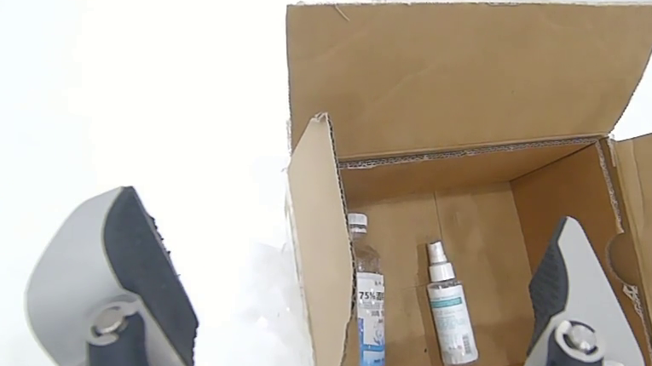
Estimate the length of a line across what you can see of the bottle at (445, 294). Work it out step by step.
True size ≈ 13.8 cm
Opposite edges: (434, 242), (462, 365)
Size in the image = √((462 − 434)² + (365 − 242)²) = 126 px
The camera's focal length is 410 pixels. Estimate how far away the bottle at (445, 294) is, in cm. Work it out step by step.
Distance from the camera = focal length × true size ÷ size in the image = 410 × 13.8 ÷ 126 = 44.9 cm
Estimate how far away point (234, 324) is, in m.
0.436
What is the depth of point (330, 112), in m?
0.291
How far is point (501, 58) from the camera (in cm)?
29.2
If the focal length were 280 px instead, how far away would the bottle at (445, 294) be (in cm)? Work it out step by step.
Distance from the camera = focal length × true size ÷ size in the image = 280 × 13.8 ÷ 126 = 30.7 cm
